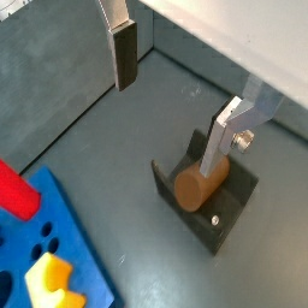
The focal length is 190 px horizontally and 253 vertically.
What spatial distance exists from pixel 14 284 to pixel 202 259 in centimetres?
26.9

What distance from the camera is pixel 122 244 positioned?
12.22 inches

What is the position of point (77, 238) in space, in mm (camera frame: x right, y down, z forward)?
(-107, 92, 274)

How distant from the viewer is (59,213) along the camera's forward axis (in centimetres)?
29.9

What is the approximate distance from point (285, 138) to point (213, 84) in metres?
0.169

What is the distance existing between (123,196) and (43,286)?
16.7cm

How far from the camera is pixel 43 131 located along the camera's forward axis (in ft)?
1.399

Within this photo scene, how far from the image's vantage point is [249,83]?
0.292 ft

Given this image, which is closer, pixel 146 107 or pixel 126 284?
pixel 126 284

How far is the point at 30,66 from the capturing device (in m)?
0.412

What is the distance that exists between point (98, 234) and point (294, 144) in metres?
0.366

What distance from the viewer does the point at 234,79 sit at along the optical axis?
392mm

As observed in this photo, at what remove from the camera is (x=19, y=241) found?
290mm

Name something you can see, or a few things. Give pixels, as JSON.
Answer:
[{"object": "fixture", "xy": [207, 199]}]

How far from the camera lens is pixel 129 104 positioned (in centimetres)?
45.4

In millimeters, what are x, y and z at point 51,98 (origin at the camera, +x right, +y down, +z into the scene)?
(-228, -99, 430)

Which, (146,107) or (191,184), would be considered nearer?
(191,184)

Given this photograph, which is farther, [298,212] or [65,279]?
[298,212]
